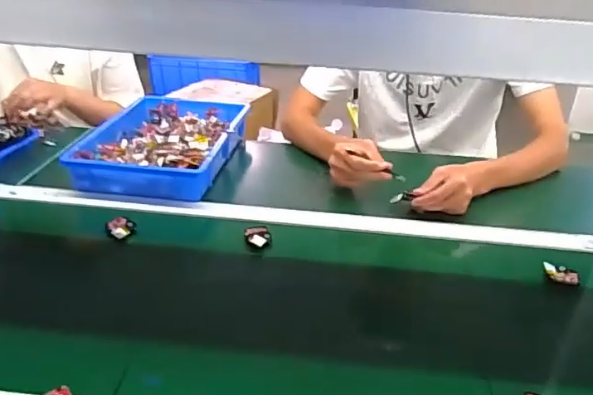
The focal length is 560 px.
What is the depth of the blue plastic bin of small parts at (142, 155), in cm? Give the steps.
Edge pixels: (59, 160), (248, 106)
Real span ≈ 38.1 cm
Apparent span = √((248 - 59)² + (160 - 106)²) = 197 px
Distance = focal length × real span / apparent span = 560 × 38.1 / 197 = 108.3 cm
